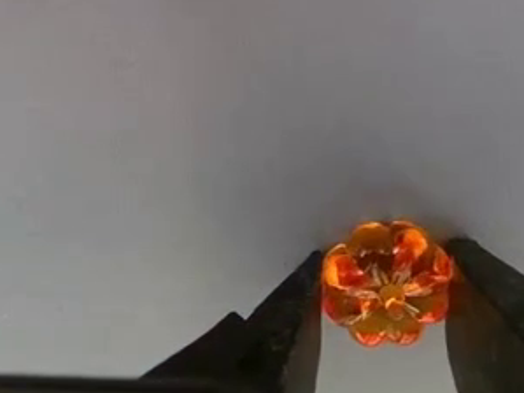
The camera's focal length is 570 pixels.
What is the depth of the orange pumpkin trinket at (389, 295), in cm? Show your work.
True span ≈ 2.1 cm
Endpoints: (389, 221), (389, 342)
Apparent span = 342 - 221 = 121 px
Distance from the camera = focal length * true span / apparent span = 570 * 2.1 / 121 = 9.9 cm
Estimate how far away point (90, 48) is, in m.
0.090
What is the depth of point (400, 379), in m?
0.110
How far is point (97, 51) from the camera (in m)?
0.090
